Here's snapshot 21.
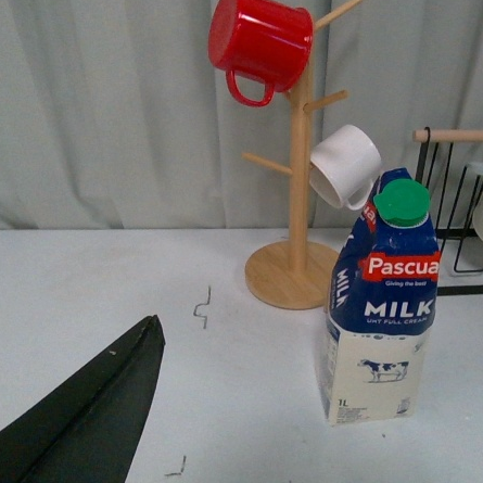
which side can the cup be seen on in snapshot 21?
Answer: Right
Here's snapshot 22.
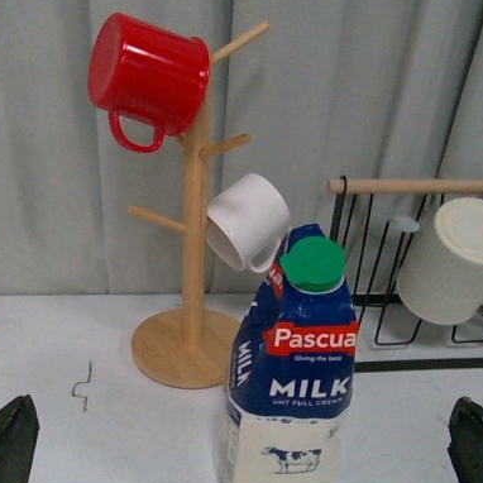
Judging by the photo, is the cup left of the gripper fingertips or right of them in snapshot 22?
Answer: Left
